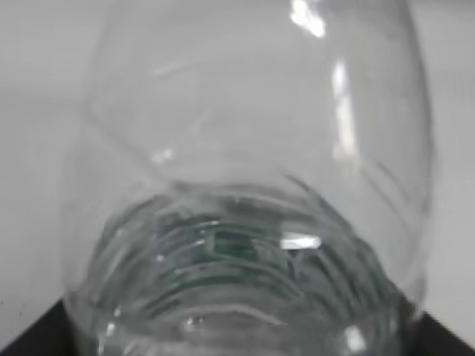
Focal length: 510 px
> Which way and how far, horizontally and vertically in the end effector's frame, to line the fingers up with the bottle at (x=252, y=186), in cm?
right by 1.3 cm, down by 3.8 cm
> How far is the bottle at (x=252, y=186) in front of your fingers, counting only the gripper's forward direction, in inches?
approximately 6.0 in
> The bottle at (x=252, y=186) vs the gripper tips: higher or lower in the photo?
higher
